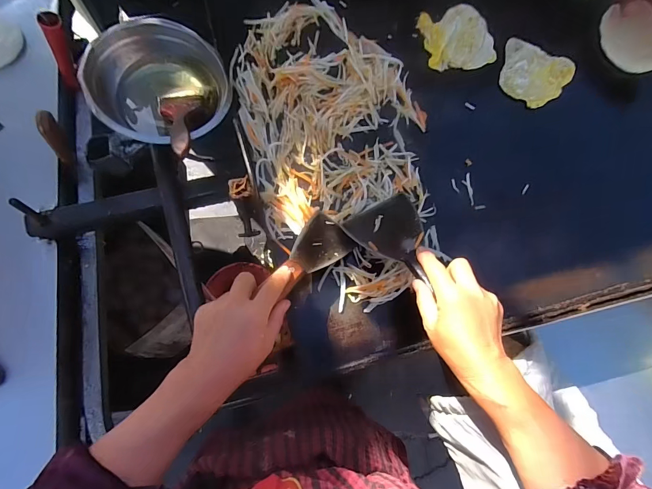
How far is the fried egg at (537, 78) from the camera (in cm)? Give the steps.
Opposite edges: (505, 47), (574, 74)
Actual size across the view: about 11.5 cm
Apparent size = sqrt((574 - 505)^2 + (74 - 47)^2) = 74 px
Focal length: about 360 px
Depth = focal length * actual size / apparent size = 360 * 11.5 / 74 = 55.9 cm
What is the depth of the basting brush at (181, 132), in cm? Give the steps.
Opposite edges: (182, 96), (182, 159)
Actual size across the view: about 8.3 cm
Apparent size = 159 - 96 = 63 px
Depth = focal length * actual size / apparent size = 360 * 8.3 / 63 = 47.4 cm
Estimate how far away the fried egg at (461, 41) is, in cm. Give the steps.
Opposite edges: (424, 49), (490, 34)
Actual size across the view: about 10.4 cm
Apparent size = sqrt((490 - 424)^2 + (49 - 34)^2) = 68 px
Depth = focal length * actual size / apparent size = 360 * 10.4 / 68 = 55.1 cm
